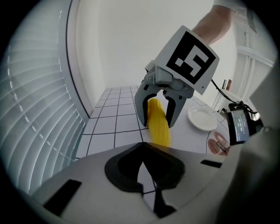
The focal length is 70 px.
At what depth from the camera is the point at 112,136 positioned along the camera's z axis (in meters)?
0.148

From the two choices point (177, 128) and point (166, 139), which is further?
point (177, 128)

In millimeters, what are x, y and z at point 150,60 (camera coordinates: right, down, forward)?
(62, -354, 391)

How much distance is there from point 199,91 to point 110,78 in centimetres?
48.5

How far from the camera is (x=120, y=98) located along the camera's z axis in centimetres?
30.4

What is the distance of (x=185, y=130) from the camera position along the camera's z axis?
16.3cm

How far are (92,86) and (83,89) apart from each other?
74mm

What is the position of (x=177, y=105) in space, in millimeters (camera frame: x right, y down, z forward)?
(75, -12, 127)

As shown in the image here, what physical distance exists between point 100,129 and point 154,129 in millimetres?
146

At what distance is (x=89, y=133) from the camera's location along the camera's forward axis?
0.488 feet

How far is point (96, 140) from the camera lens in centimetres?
13.7

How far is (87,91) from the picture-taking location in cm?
20.4

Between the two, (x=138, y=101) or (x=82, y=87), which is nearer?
(x=138, y=101)

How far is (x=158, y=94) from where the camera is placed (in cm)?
35.1

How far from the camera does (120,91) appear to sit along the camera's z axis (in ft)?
1.259

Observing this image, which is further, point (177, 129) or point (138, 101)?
point (177, 129)

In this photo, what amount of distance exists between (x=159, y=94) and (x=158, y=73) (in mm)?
295

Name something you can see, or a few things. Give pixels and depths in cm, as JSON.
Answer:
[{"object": "small round white plate", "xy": [202, 119], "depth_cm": 19.2}]
